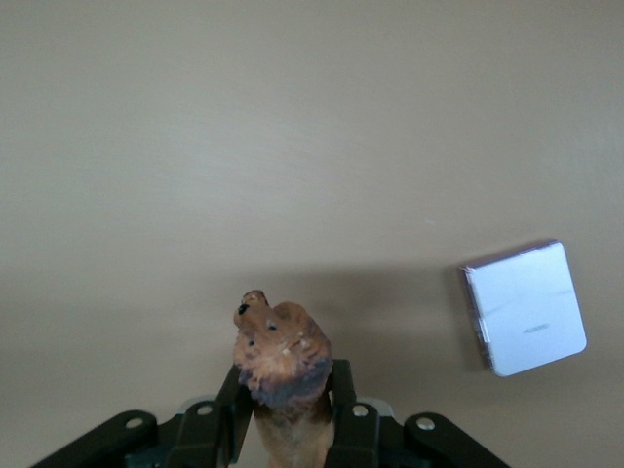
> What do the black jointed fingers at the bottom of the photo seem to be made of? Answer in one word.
Plastic
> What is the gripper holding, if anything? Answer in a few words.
A brown animal figurine
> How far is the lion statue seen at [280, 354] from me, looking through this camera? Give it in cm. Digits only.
13.4
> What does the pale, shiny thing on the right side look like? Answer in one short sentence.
It looks like a small, flat, squarish case with rounded corners.
